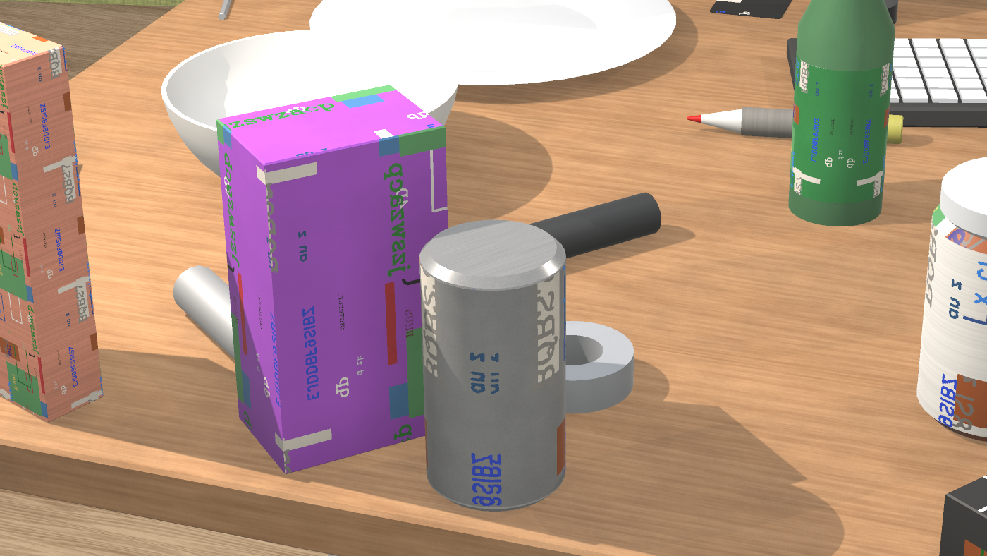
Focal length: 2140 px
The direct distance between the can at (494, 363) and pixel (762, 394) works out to 19.2 centimeters.
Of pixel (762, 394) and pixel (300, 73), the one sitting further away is pixel (300, 73).
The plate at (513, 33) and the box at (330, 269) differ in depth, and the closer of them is the box.
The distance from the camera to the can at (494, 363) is 95.0 centimeters.
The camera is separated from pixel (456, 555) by 98.5 centimeters.
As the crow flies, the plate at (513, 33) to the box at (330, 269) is 59.0 centimeters.
